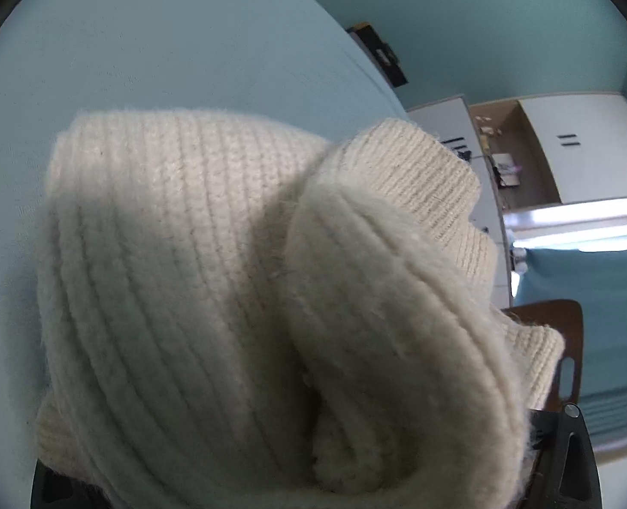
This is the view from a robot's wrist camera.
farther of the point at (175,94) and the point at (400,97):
the point at (400,97)
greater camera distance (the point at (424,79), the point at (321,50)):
the point at (424,79)
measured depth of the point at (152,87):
11.8cm
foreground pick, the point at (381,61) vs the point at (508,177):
the point at (381,61)
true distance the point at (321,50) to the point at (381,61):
111.8cm
